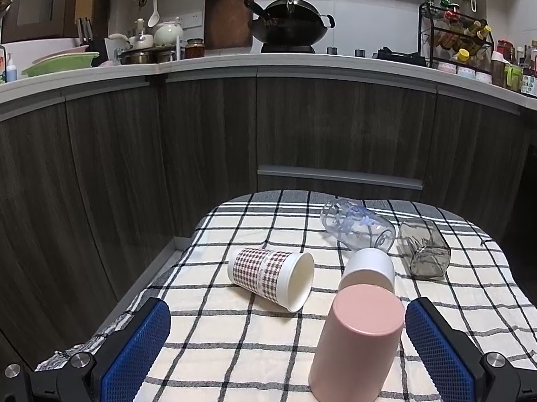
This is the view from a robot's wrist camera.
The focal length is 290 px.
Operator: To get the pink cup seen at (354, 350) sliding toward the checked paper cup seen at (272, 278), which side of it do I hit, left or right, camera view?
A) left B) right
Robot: B
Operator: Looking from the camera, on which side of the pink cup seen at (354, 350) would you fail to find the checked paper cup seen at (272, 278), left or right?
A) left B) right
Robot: B
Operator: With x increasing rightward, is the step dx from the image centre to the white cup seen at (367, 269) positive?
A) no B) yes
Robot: B
